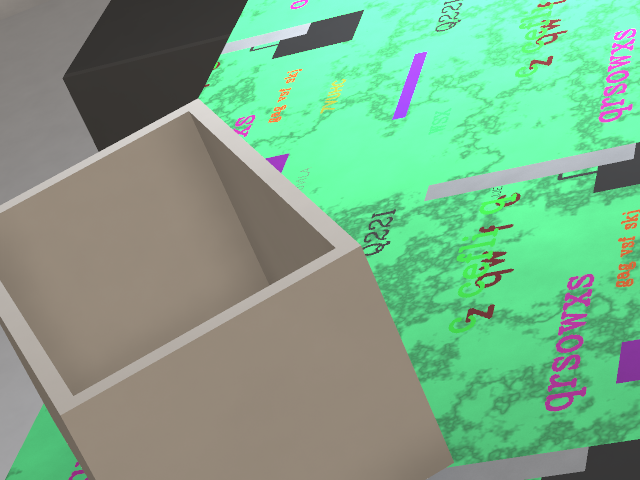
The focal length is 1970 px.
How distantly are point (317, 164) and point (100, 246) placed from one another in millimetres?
284

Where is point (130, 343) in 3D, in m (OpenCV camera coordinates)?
(-0.139, 0.076, 1.449)

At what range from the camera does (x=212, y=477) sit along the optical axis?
46.19 inches

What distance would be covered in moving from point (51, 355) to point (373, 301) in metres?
0.345

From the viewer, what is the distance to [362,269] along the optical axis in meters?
1.161

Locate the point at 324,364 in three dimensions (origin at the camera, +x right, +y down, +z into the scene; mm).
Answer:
(3, 74, 1175)

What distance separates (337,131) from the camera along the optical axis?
167.7cm

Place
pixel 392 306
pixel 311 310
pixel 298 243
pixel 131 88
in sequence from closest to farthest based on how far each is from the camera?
1. pixel 311 310
2. pixel 298 243
3. pixel 392 306
4. pixel 131 88

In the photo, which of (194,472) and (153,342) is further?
(153,342)

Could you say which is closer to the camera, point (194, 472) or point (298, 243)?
point (194, 472)

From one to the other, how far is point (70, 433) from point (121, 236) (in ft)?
1.018

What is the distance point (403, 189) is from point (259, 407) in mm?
420

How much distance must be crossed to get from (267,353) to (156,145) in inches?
11.45

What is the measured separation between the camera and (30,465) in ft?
4.643

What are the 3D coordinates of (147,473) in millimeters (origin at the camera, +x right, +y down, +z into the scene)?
(-101, 137, 1155)

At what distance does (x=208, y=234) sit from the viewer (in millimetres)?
1441

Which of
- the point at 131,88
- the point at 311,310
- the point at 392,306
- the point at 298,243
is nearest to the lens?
the point at 311,310

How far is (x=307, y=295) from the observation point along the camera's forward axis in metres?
1.153

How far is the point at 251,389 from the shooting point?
3.812 feet

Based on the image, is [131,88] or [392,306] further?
[131,88]

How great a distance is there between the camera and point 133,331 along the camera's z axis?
1.446m

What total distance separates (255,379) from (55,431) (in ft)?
1.070

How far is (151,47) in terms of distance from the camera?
10.038ft
